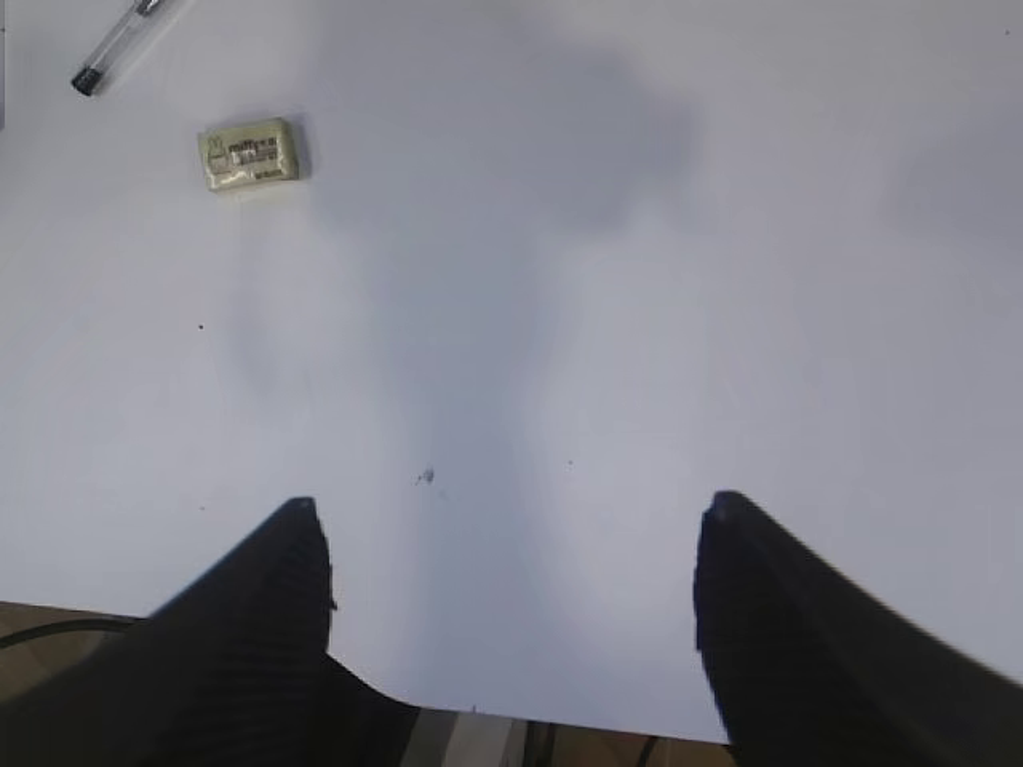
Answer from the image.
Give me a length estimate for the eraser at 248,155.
3.5 cm

